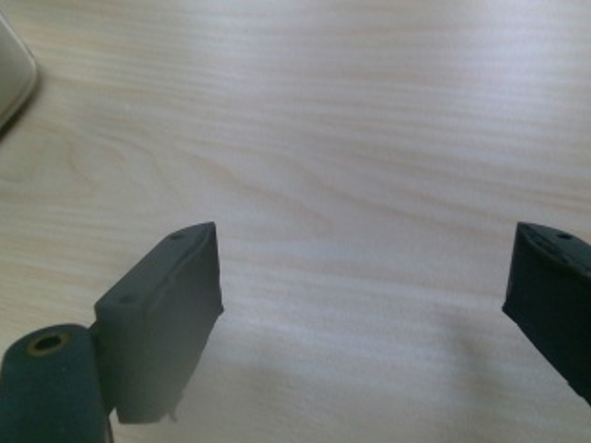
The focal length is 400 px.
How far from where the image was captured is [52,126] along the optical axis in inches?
7.28

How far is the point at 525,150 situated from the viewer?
0.489 ft

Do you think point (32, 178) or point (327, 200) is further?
point (32, 178)

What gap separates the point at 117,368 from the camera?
0.068 metres

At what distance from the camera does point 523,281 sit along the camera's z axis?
8.5cm

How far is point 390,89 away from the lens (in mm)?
175

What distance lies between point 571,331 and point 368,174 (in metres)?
0.092

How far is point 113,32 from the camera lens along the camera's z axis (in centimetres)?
22.0

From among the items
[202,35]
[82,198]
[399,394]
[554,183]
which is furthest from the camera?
[202,35]

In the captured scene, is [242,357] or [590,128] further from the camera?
[590,128]

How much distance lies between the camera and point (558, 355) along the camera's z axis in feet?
0.248

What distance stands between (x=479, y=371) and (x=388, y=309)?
31mm

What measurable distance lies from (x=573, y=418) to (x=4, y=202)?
0.678ft

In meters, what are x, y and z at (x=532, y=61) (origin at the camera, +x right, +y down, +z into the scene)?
(0.109, -0.073, 0.174)

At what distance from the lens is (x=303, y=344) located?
0.398ft

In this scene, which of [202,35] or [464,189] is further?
[202,35]

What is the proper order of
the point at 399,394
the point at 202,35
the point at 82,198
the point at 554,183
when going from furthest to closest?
the point at 202,35 > the point at 82,198 > the point at 554,183 > the point at 399,394

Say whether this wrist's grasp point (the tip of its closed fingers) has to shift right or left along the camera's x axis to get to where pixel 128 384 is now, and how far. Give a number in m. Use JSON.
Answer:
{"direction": "left", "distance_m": 0.045}

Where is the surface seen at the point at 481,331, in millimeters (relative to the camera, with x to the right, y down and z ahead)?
(56, 33, 116)

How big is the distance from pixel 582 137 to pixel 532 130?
1.9 cm

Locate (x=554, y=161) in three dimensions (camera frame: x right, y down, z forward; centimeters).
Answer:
(9.9, -2.3, 14.5)

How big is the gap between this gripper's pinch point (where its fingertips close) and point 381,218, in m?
0.033

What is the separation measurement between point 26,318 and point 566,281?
15.4cm

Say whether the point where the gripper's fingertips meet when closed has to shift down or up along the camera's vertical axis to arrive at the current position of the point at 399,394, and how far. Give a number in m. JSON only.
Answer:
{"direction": "down", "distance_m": 0.042}

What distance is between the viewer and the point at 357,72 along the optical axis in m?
0.183

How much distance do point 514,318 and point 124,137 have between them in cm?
16.2

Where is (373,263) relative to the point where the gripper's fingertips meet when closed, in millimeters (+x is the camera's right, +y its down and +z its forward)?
(8, 7, 21)
